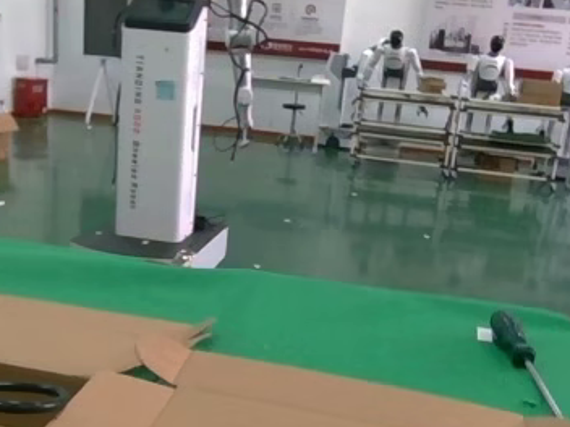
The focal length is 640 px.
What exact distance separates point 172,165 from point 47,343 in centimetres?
208.0

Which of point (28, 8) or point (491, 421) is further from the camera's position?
point (28, 8)

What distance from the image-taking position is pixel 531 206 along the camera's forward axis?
520.1cm

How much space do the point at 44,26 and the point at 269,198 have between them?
407.1 cm

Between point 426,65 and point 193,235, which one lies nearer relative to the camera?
point 193,235

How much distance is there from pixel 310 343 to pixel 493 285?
296.1 centimetres

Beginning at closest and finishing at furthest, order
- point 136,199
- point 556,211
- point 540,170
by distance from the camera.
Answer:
point 136,199 < point 556,211 < point 540,170

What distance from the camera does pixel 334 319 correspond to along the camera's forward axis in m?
0.695

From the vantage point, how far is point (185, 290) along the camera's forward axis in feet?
2.414

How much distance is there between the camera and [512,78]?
617.8 cm

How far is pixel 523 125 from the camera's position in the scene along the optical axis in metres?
6.168

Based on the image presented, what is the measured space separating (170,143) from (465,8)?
478.8 cm

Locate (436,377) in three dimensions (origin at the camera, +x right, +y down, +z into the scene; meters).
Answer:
(0.141, 0.154, 0.587)

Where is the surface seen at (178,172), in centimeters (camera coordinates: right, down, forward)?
(-42.7, -16.3, 256.3)

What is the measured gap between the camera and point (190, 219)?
273.8 cm

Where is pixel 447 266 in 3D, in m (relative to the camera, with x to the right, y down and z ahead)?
(0.917, 0.302, 3.601)

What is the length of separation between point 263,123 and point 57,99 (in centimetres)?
243.6

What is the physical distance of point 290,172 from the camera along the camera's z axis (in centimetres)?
557.9

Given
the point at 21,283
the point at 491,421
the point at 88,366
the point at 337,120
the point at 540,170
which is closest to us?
the point at 491,421

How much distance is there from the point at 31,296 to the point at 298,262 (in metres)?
2.768

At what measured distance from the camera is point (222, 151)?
6.101 m

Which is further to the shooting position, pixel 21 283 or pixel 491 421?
pixel 21 283

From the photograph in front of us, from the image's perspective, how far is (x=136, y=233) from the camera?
262.1cm
